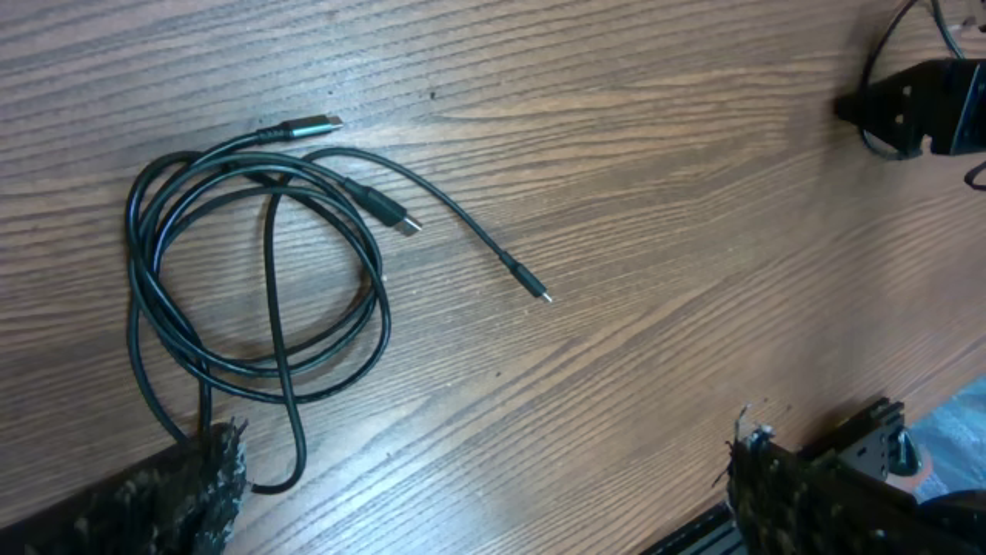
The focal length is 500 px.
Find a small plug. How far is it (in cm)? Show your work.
Location: (385, 208)
Opposite edges: (344, 182), (417, 231)
Span in pixels = sqrt((417 - 344)^2 + (231 - 182)^2) = 88 px
True span ≈ 4.8 cm
Depth = focal length * true span / span in pixels = 500 * 4.8 / 88 = 27.3 cm
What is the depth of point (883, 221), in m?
0.50
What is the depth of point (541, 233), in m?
0.33
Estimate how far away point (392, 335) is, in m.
0.30
